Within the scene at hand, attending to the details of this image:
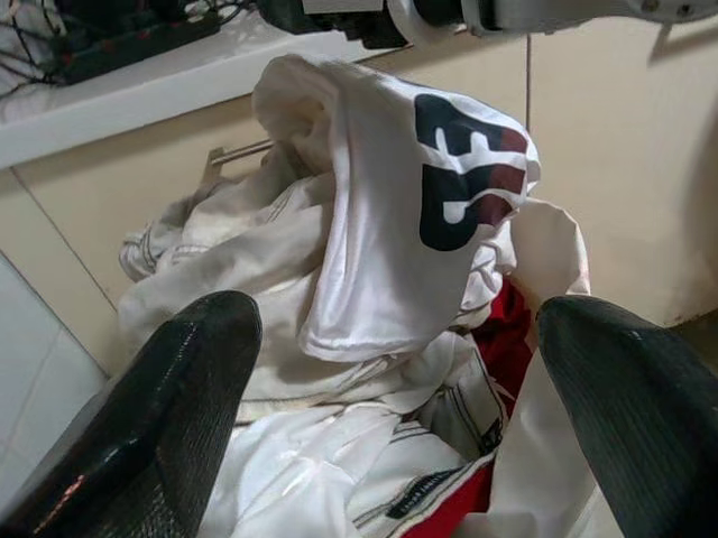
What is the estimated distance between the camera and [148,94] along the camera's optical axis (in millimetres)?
400

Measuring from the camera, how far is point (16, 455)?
38.8 centimetres

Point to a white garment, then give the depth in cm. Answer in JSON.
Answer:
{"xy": [383, 224], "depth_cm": 27.4}

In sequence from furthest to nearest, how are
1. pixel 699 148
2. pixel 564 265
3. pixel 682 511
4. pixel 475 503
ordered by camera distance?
pixel 699 148
pixel 564 265
pixel 475 503
pixel 682 511

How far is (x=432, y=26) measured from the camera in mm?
179

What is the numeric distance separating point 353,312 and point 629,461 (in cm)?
19.8

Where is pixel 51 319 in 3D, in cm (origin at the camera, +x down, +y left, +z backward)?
(5.0, 34.7, -49.4)

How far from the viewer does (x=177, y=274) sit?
0.27 m

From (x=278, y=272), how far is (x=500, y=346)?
0.23 metres

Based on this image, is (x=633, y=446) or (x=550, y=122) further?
(x=550, y=122)

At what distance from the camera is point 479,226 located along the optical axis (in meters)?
0.29

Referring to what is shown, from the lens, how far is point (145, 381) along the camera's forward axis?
63 mm

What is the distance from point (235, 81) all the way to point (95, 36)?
0.26 metres

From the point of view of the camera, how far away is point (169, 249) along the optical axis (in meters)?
0.32

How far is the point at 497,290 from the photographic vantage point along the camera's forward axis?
1.213 feet

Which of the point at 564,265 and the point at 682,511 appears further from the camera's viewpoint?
the point at 564,265

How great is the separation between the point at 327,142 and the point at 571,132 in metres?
0.42

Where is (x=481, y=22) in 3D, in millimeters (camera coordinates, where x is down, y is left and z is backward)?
(-95, -45, -165)
